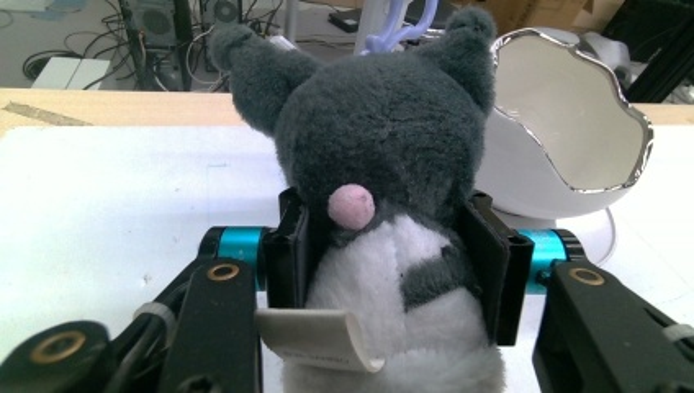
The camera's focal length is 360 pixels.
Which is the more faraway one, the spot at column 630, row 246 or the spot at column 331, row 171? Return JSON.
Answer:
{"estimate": "spot at column 630, row 246"}
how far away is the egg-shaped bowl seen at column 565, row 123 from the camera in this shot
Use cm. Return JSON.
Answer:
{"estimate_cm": 27.7}
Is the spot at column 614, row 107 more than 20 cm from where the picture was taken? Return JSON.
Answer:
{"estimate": true}
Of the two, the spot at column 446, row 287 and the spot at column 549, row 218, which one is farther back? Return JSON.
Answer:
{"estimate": "spot at column 549, row 218"}
